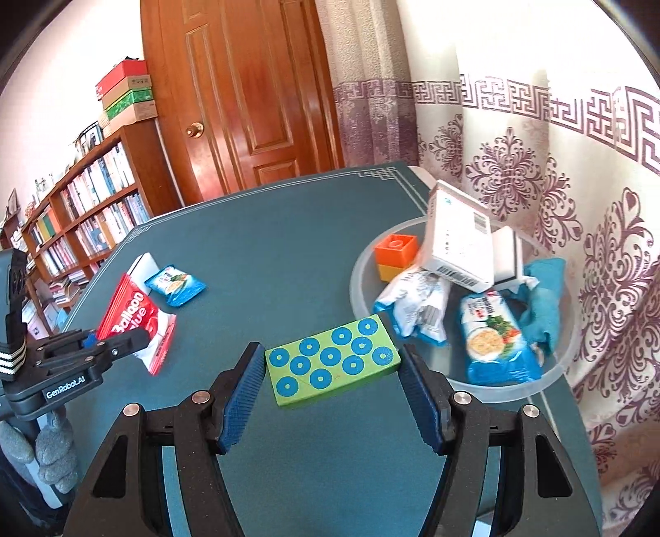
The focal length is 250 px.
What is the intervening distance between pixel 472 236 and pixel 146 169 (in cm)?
115.7

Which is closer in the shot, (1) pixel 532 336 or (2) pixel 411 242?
(1) pixel 532 336

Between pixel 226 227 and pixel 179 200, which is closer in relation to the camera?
pixel 226 227

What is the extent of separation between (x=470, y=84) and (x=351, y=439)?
1.302 ft

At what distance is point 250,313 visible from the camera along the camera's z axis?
0.261 metres

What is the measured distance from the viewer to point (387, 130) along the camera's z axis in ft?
1.651

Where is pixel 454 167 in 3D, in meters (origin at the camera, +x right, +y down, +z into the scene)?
(0.255, -0.230, 0.442)

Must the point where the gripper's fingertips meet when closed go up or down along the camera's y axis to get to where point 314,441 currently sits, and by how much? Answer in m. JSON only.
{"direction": "down", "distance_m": 0.078}

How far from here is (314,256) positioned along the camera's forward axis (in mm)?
317

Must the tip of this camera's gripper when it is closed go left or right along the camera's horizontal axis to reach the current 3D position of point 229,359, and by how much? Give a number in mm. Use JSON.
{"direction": "left", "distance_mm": 97}

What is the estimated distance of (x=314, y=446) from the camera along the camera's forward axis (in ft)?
0.495

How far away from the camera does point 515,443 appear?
0.053m

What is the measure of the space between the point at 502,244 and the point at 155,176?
121.0cm

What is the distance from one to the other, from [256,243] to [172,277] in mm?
136

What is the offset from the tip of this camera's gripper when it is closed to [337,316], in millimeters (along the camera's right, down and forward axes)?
(5, -2, 110)

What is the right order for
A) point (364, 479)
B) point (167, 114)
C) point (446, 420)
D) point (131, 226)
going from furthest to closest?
point (131, 226) > point (167, 114) > point (364, 479) > point (446, 420)

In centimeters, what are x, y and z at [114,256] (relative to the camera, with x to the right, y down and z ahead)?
(-55.0, -6.0, 47.0)

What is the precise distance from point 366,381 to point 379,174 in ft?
1.563

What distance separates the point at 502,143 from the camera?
0.242 meters

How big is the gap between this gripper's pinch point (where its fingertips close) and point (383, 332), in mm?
28

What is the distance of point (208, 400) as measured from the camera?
72 millimetres

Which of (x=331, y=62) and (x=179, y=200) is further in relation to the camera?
(x=179, y=200)

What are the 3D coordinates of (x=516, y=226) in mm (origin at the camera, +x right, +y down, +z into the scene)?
(292, -83, 317)

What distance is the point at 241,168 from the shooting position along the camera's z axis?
978 mm

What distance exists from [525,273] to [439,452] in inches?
7.98

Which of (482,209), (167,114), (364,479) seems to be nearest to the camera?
(364,479)

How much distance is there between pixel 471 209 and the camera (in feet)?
0.699
